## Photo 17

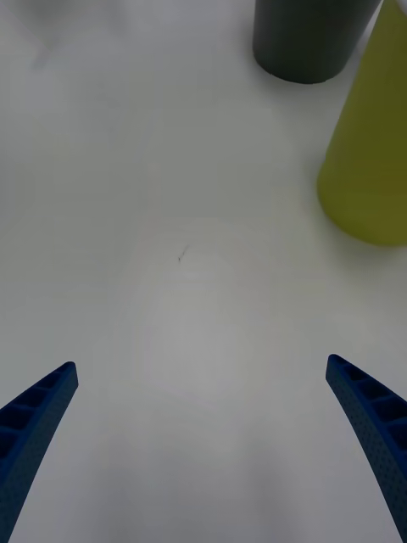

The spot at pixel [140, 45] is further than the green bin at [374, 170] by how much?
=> roughly 210 millimeters
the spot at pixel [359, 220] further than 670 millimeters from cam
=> no
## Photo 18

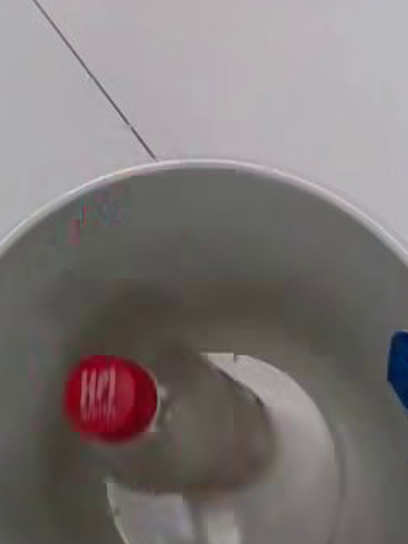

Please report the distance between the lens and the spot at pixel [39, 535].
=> roughly 312 millimeters
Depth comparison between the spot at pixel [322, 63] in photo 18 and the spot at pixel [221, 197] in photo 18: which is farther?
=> the spot at pixel [322, 63] in photo 18
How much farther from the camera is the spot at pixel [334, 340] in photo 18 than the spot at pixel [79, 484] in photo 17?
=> 74 millimeters
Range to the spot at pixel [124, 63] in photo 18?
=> roughly 575 millimeters
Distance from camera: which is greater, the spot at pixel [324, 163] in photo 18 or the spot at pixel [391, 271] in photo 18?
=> the spot at pixel [324, 163] in photo 18
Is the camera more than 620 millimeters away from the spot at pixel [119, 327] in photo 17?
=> no
